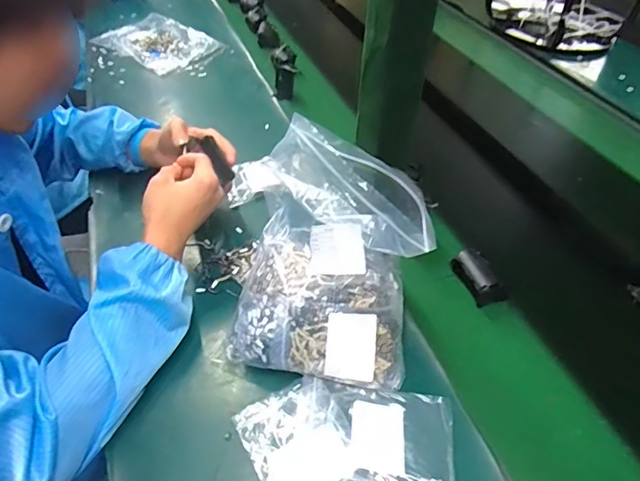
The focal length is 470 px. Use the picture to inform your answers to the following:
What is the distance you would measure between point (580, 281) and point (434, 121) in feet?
1.185

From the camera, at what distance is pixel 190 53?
1040mm

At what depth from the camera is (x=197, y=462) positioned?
43.9 cm

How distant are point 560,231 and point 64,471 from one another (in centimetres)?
71.9

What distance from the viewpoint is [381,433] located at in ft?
1.489

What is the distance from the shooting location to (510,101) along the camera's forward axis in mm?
1183

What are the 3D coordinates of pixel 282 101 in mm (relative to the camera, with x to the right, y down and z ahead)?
(-73, -269, 917)

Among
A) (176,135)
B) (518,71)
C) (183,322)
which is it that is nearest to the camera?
(183,322)

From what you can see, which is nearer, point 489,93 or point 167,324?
point 167,324

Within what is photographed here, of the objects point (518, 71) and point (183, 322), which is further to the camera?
point (518, 71)

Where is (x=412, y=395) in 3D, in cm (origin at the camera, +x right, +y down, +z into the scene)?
(9.6, 16.0, 48.7)

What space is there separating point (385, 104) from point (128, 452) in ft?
1.310

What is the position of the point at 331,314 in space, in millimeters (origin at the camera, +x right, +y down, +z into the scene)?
(12, 73, 463)

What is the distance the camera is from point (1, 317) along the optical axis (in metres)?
0.499

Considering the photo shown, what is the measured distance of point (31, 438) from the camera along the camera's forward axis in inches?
15.78

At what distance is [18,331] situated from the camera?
1.712 ft

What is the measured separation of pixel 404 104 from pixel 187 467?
38.5 cm

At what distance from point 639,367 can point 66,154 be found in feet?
2.912

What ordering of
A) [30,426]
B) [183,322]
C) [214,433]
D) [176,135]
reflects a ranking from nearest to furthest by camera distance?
1. [30,426]
2. [214,433]
3. [183,322]
4. [176,135]

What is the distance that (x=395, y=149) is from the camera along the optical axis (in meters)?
0.447

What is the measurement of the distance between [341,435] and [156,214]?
296mm

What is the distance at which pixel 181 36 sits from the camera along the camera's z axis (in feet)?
3.542

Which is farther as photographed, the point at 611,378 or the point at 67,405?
the point at 611,378
